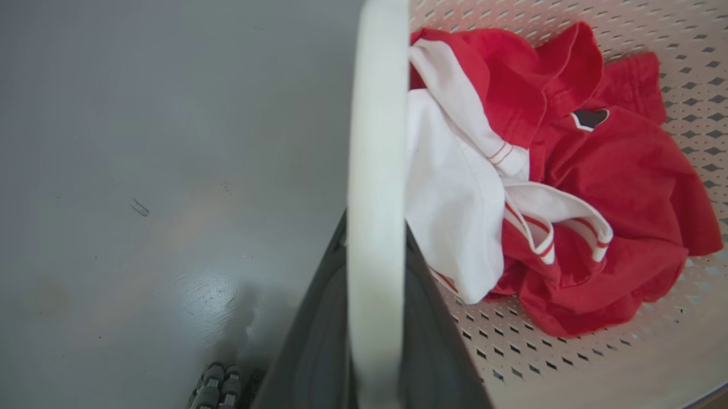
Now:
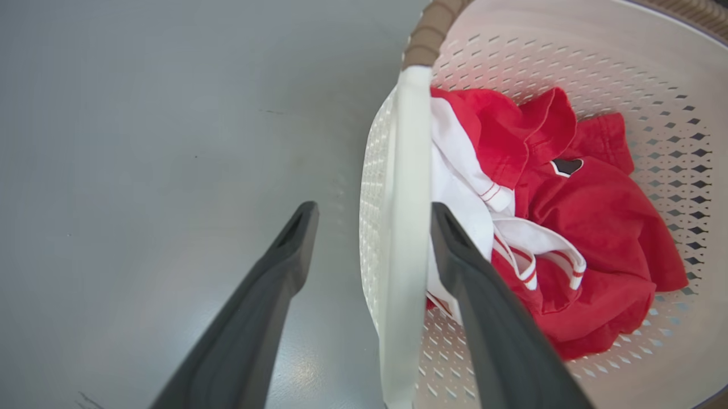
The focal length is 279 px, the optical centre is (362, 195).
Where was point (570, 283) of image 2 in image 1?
[592, 254]
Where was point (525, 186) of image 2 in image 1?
[541, 144]
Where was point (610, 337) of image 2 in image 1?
[633, 306]
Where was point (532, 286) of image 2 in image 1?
[549, 260]
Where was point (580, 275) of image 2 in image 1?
[605, 245]
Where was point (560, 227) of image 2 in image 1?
[580, 189]
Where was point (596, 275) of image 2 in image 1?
[621, 242]
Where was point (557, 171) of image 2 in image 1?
[579, 125]
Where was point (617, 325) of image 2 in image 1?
[640, 294]
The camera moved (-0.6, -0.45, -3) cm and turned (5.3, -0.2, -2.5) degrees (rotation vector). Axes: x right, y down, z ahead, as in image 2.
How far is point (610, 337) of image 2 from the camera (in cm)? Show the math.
Match in image 1: (633, 306)
Lens distortion: too large to triangulate
Depth by eye ≈ 19.4 cm
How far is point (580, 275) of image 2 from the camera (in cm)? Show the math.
Match in image 1: (605, 245)
Lens distortion: too large to triangulate
Depth by eye ≈ 17.8 cm
